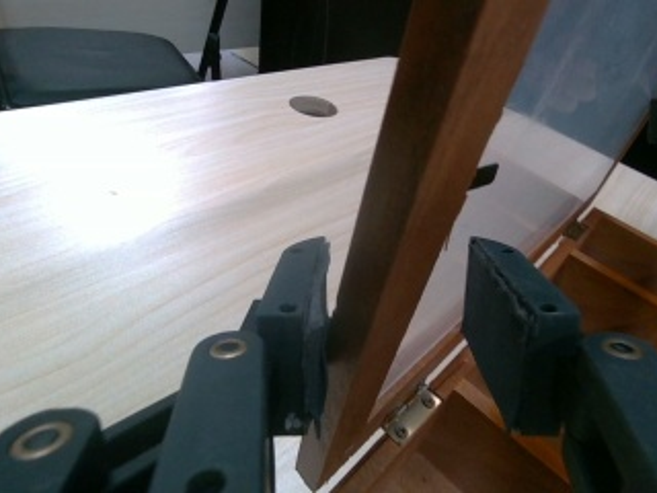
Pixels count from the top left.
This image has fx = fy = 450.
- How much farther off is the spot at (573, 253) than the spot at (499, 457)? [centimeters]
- The spot at (573, 253) sits 8.4 cm further back.
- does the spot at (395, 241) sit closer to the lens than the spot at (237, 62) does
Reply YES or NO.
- YES
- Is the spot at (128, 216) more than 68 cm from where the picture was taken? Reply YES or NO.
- NO
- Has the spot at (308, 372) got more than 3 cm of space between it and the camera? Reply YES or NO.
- YES
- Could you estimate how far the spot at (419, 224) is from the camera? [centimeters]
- It's roughly 6.6 cm from the lens.
